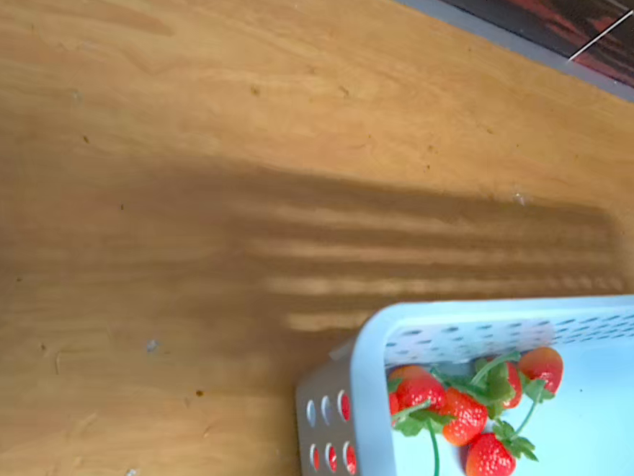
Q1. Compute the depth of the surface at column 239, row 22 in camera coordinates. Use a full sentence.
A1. The depth of the surface at column 239, row 22 is 25.8 centimetres.

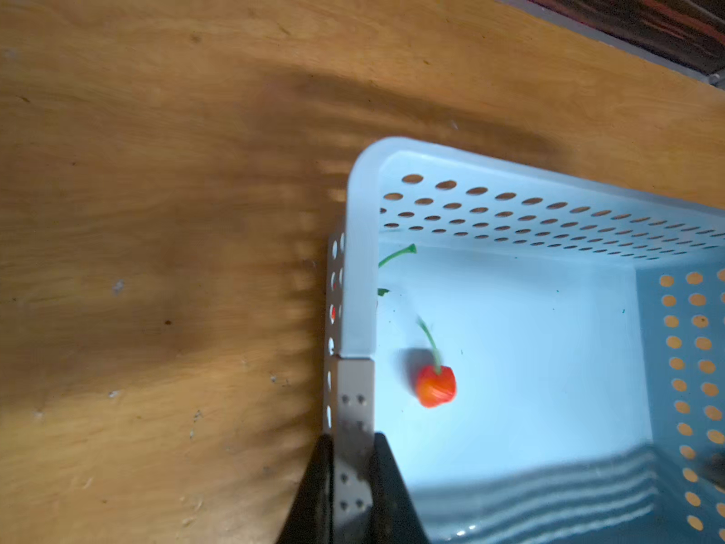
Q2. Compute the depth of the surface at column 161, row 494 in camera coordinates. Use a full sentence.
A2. The depth of the surface at column 161, row 494 is 12.4 centimetres.

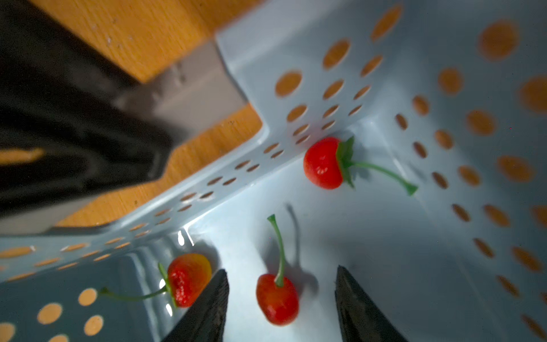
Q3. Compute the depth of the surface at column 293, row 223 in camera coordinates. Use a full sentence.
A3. The depth of the surface at column 293, row 223 is 11.7 centimetres.

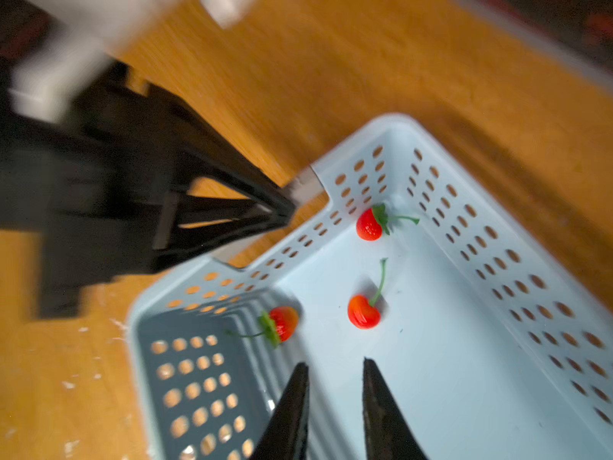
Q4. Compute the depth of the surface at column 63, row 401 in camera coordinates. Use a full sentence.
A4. The depth of the surface at column 63, row 401 is 26.1 centimetres.

